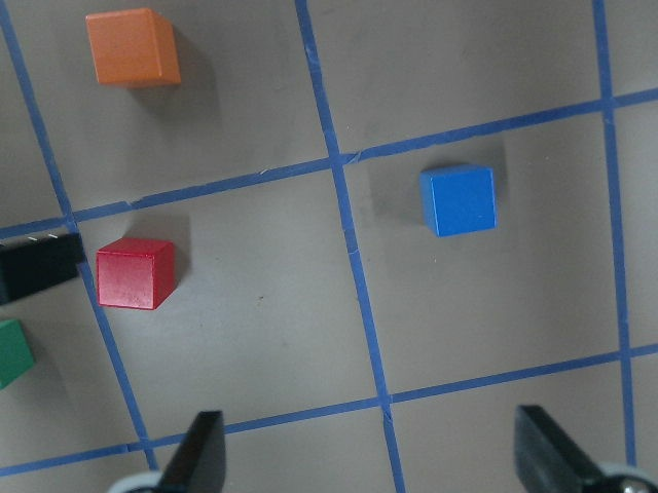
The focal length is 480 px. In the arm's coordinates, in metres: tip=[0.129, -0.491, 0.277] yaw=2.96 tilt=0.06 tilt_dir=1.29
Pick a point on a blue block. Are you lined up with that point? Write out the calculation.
Blue block: at (458, 194)
Going straight down, the gripper lands at: (346, 258)
Error right in the image ≈ 0.086 m
Error up in the image ≈ 0.059 m
Image right, in the arm's axes = (cos(yaw), sin(yaw)) = (cos(2.96), sin(2.96)) = (-0.984, 0.181)
Image up, in the arm's axes = (-sin(yaw), cos(yaw)) = (-0.181, -0.984)
Move = error right × image right + error up × image up = 0.086 × (-0.984, 0.181) + 0.059 × (-0.181, -0.984) = (-0.095, -0.042) m
Target = tip + move = (0.129, -0.491) + (-0.095, -0.042) = (0.034, -0.533) m
Distance to move = √((-0.095)² + (-0.042)²) = 0.104 m
Lined up (within 0.02 m)? 0.104 ≥ 0.02, so no
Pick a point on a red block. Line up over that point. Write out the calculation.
Red block: at (134, 266)
Going straight down, the gripper lands at: (346, 258)
Error right in the image ≈ -0.172 m
Error up in the image ≈ 0.008 m
Image right, in the arm's axes = (cos(yaw), sin(yaw)) = (cos(2.96), sin(2.96)) = (-0.984, 0.181)
Image up, in the arm's axes = (-sin(yaw), cos(yaw)) = (-0.181, -0.984)
Move = error right × image right + error up × image up = -0.172 × (-0.984, 0.181) + 0.008 × (-0.181, -0.984) = (0.168, -0.039) m
Target = tip + move = (0.129, -0.491) + (0.168, -0.039) = (0.297, -0.530) m
Distance to move = √(0.168² + (-0.039)²) = 0.172 m
Lined up already (within 0.02 m)? 0.172 ≥ 0.02, so no
